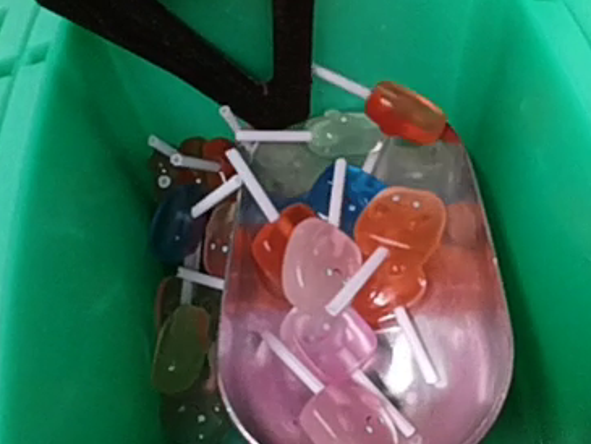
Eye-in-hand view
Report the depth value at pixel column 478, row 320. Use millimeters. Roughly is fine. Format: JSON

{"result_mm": 105}

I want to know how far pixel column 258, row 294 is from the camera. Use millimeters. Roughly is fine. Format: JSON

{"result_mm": 112}

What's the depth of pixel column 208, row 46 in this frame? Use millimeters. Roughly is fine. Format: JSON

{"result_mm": 125}

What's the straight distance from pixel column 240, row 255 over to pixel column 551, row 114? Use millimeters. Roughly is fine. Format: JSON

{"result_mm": 71}

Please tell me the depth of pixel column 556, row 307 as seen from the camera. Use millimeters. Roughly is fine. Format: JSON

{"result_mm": 107}

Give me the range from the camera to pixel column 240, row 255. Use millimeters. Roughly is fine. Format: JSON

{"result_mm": 118}

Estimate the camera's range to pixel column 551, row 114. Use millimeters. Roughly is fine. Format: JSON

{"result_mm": 99}

